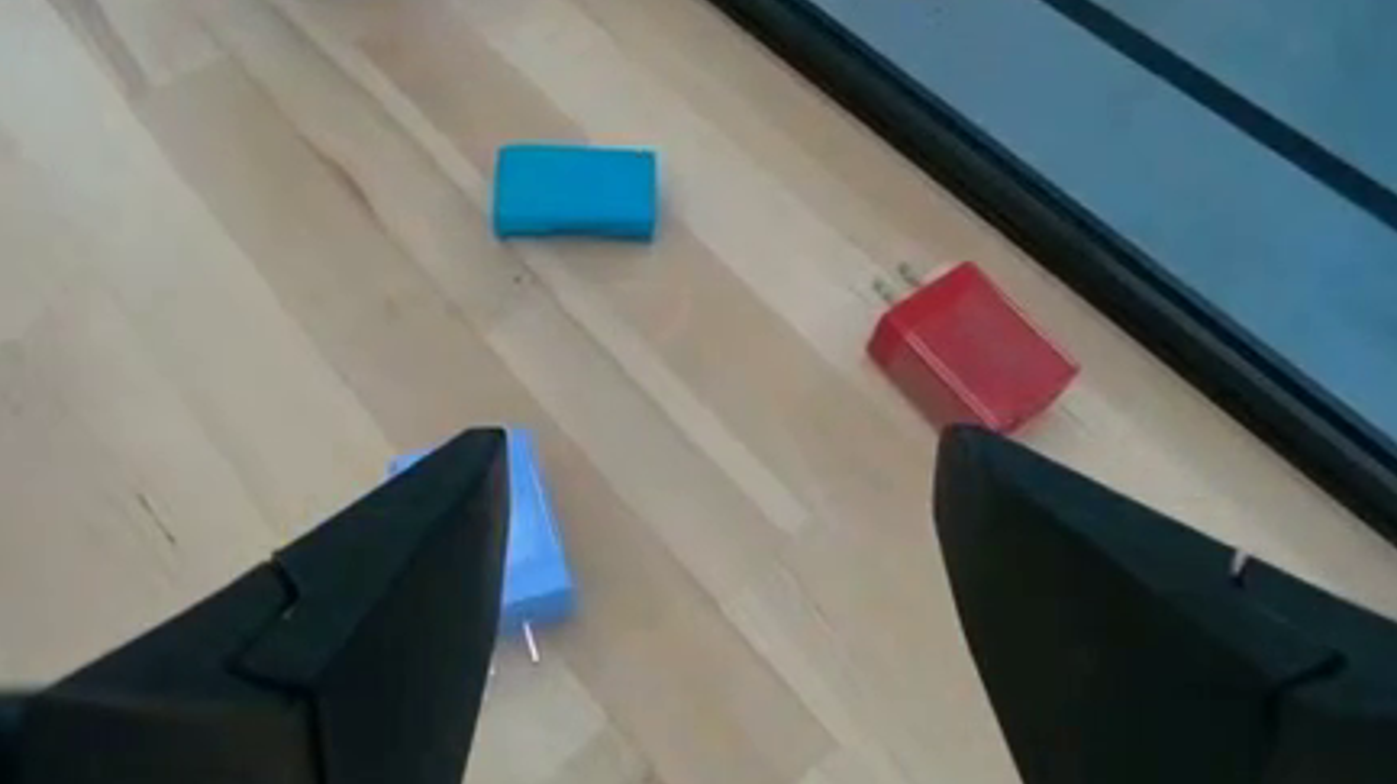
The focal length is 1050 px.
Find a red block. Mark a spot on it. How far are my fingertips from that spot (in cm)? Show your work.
Where the fingertips would meet: at (738, 471), depth ~ 10.9 cm
Red block: at (959, 350), depth ~ 36.2 cm
Forward = object depth - fingertip depth = 36.2 - 10.9 = 25.3 cm
Right of the fingertips ~ 10.1 cm
Down from the fingertips ~ 0.1 cm
Total distance = sqrt(forward**2 + right**2 + down**2) = sqrt(25.3**2 + 10.1**2 + 0.1**2) = 27.2 cm
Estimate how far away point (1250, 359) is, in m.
0.379
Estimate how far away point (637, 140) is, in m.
0.442
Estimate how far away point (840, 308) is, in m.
0.399
